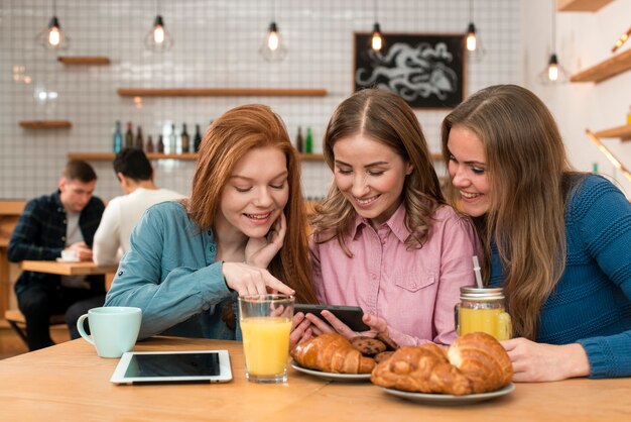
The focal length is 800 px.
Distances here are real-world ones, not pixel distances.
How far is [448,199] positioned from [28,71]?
566cm

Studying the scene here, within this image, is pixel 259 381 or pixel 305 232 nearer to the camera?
pixel 259 381

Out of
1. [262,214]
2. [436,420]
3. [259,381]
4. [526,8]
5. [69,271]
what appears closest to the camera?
[436,420]

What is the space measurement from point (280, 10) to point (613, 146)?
327cm

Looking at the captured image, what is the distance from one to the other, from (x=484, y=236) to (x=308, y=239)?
468 mm

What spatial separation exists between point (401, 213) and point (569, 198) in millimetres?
416

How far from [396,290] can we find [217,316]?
0.46 m

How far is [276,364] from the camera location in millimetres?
1416

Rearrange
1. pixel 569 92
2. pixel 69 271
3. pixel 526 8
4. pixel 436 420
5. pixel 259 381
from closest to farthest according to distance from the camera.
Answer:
pixel 436 420
pixel 259 381
pixel 69 271
pixel 569 92
pixel 526 8

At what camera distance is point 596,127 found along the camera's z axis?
4.87 m

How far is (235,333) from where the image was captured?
2049mm

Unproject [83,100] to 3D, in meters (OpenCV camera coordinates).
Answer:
(-1.99, -0.95, 6.90)

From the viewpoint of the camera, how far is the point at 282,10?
22.3ft

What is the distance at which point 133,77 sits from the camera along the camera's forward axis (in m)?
6.89

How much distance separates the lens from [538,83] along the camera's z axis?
6.21 m

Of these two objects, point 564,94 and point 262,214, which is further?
point 564,94

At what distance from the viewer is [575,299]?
6.06 feet

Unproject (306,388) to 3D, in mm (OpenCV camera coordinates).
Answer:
(-15, 304, 1384)

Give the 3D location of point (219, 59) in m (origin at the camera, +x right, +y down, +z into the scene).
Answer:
(-0.82, -1.29, 6.86)

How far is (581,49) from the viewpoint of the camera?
5.18 metres

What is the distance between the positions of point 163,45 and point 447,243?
492 centimetres

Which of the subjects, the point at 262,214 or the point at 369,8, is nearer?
the point at 262,214

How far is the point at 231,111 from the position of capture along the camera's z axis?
200 centimetres
